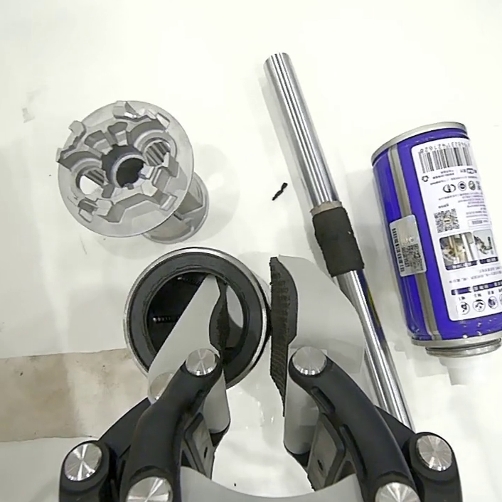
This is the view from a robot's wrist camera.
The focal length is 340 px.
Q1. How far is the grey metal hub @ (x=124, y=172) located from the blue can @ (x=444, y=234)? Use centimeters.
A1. approx. 13.7 cm

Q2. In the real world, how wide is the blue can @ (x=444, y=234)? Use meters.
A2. approx. 0.043 m

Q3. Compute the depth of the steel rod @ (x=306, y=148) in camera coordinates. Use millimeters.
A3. approx. 173 mm

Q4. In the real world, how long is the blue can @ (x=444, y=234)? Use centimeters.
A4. approx. 9.6 cm

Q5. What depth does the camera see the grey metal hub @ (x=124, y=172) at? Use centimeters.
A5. approx. 14.7 cm

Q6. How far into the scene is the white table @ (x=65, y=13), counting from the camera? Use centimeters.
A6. approx. 20.4 cm

